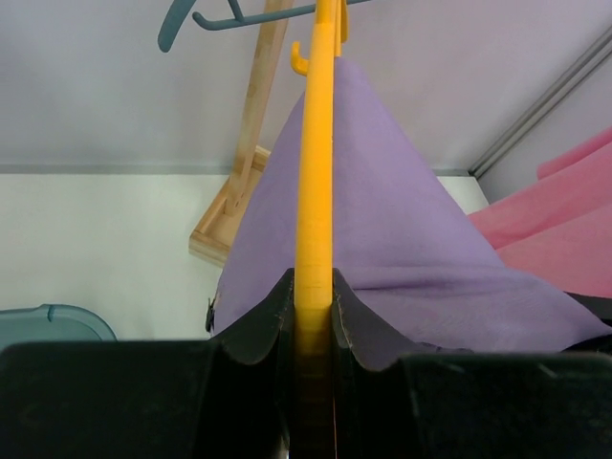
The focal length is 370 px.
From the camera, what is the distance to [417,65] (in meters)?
0.644

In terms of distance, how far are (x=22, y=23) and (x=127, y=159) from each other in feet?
0.827

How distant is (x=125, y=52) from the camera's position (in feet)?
1.635

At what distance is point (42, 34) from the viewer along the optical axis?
45.6cm

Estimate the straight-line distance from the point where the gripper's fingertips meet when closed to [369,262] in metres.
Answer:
0.038

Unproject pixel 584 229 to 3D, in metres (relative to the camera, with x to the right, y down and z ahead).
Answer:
(0.368, 0.000, 0.496)

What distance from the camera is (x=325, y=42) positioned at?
0.146 meters

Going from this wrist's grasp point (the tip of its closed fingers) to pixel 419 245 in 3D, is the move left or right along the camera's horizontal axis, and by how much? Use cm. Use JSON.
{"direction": "right", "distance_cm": 5.1}

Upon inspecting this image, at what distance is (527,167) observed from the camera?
33.73 inches

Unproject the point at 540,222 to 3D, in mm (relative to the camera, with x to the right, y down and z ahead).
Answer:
(373, -13, 601)

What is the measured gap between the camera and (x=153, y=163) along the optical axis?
0.682m

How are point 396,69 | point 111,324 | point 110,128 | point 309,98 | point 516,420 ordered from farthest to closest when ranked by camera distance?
point 396,69
point 110,128
point 111,324
point 309,98
point 516,420

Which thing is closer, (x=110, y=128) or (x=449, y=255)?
(x=449, y=255)

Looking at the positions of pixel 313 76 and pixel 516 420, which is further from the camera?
pixel 313 76

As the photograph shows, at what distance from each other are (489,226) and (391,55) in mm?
352

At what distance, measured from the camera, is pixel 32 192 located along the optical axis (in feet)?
1.927

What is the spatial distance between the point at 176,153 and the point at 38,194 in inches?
8.88

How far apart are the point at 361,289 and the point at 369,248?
0.022m

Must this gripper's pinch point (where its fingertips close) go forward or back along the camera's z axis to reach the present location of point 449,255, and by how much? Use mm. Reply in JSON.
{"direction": "forward", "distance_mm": 30}

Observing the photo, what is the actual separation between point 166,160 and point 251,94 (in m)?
0.305

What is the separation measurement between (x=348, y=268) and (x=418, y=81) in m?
0.608

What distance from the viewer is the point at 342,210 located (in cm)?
18.8

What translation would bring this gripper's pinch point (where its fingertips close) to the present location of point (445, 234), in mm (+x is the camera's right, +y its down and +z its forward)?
(66, -17, 36)

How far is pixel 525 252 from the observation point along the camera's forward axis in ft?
1.846

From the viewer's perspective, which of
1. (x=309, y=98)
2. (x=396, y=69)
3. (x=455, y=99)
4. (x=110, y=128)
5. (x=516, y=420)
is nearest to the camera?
(x=516, y=420)

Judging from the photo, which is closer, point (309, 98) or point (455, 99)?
point (309, 98)

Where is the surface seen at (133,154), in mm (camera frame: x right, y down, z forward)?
(-314, -134, 657)
